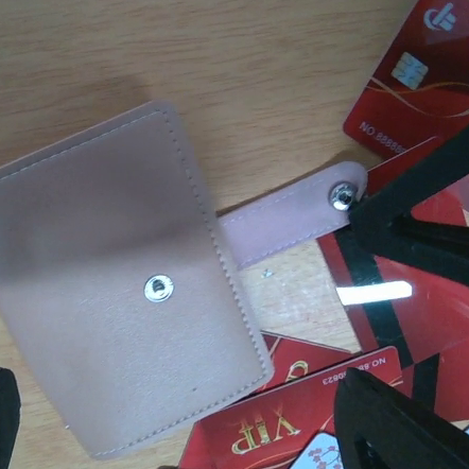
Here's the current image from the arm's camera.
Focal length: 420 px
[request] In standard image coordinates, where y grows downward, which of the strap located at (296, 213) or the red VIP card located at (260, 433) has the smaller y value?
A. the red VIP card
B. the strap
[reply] B. the strap
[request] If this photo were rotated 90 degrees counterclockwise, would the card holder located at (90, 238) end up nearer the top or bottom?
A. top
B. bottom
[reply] B. bottom
